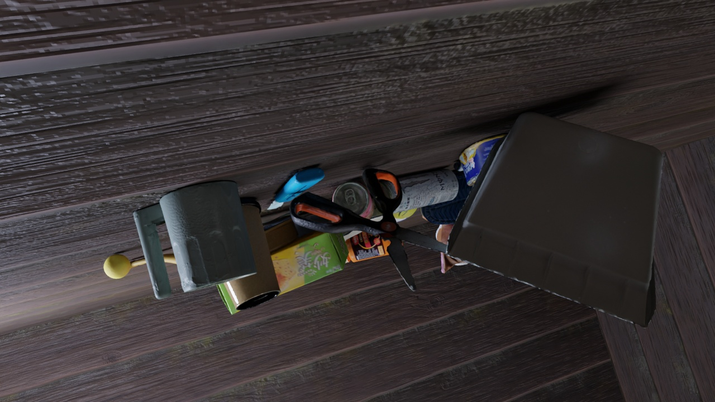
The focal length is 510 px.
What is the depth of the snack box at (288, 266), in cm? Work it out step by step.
Endpoints: (216, 286), (342, 235)
True size ≈ 24.2 cm
Size in the image = √((342 - 216)² + (286 - 235)²) = 136 px
Distance from the camera = focal length · true size / size in the image = 510 · 24.2 / 136 = 90.8 cm
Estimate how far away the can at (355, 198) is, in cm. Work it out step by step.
Endpoints: (333, 192), (374, 212)
True size ≈ 7.3 cm
Size in the image = √((374 - 333)² + (212 - 192)²) = 46 px
Distance from the camera = focal length · true size / size in the image = 510 · 7.3 / 46 = 80.9 cm
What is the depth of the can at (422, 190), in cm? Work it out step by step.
Endpoints: (394, 211), (455, 174)
True size ≈ 12.3 cm
Size in the image = √((455 - 394)² + (211 - 174)²) = 71 px
Distance from the camera = focal length · true size / size in the image = 510 · 12.3 / 71 = 88.4 cm
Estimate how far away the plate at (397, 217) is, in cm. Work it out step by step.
Endpoints: (344, 235), (415, 211)
True size ≈ 15.6 cm
Size in the image = √((415 - 344)² + (235 - 211)²) = 75 px
Distance from the camera = focal length · true size / size in the image = 510 · 15.6 / 75 = 106.1 cm
